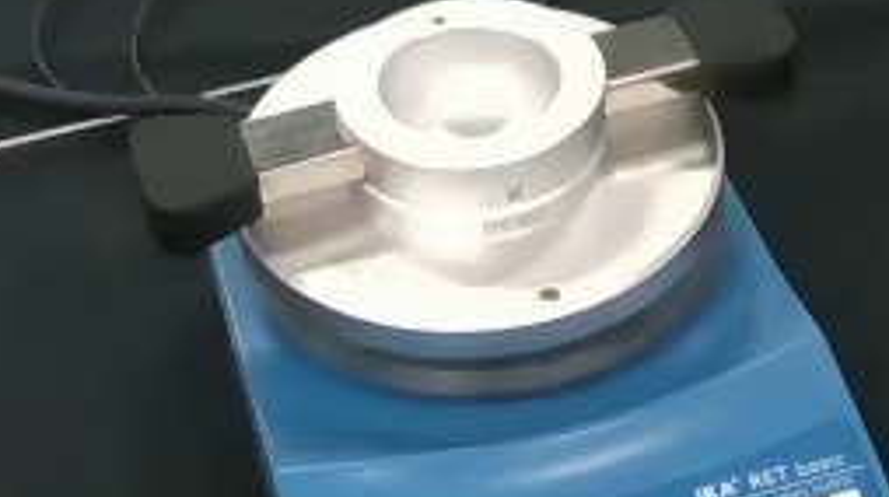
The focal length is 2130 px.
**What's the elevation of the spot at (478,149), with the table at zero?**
4.5 inches

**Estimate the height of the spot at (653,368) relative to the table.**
2.3 inches

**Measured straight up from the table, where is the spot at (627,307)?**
3.1 inches

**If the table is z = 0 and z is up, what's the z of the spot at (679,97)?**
4.0 inches

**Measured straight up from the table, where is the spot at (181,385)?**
0.0 inches

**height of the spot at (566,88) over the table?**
4.6 inches

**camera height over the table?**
19.4 inches

